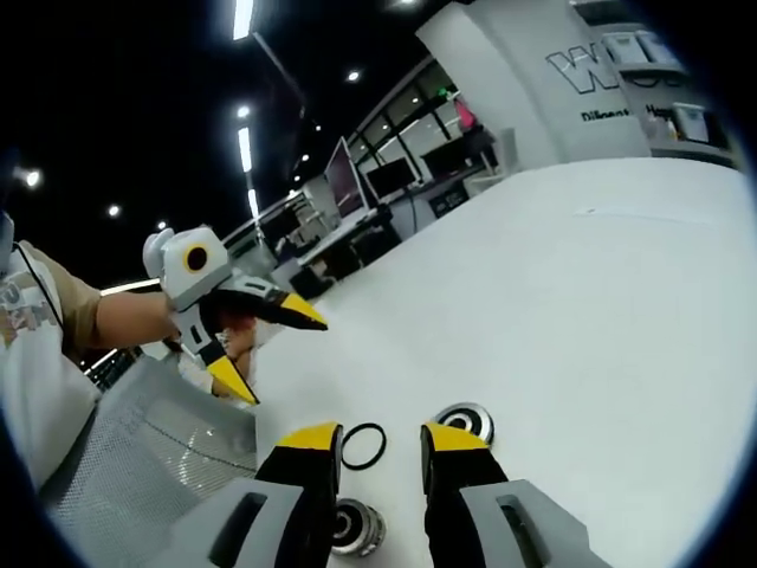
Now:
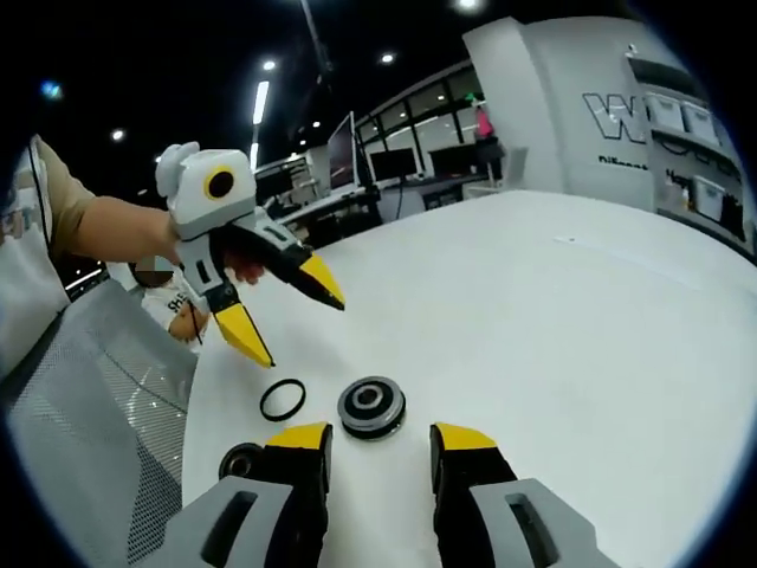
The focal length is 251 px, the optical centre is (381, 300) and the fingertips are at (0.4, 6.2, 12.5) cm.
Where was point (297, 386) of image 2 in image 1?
[375, 429]
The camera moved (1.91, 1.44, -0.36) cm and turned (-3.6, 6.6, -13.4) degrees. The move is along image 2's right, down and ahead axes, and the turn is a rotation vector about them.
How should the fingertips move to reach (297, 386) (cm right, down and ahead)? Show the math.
In image 1: (375, 429)
Lens distortion: too large to triangulate
Depth ≈ 19.7 cm
Right of the camera ≈ -7.2 cm
Down from the camera ≈ 7.3 cm
From the fingertips = (right, down, depth) − fingertips = (-7.2, 7.3, 19.7) − (0.4, 6.2, 12.5) = (-7.6, 1.1, 7.2) cm
Would the fingertips close on that exact spot? no
